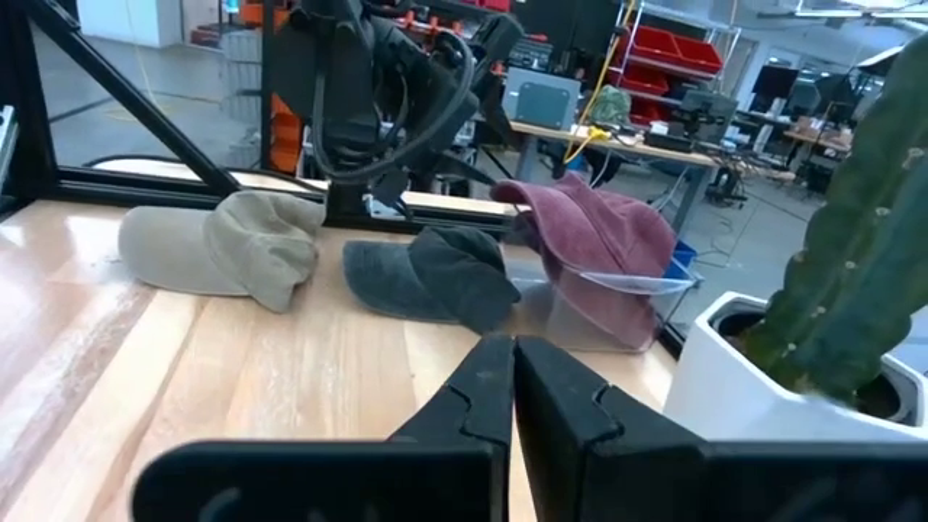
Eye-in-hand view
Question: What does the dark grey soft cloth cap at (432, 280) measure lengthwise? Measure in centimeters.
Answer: Looks like 18.7 centimeters.

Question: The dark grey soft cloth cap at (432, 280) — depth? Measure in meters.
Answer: Estimated at 0.494 meters.

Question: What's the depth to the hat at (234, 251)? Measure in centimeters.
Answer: That's 45.3 centimeters.

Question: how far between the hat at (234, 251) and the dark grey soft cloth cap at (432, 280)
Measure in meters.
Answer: Estimated: 0.195 meters.

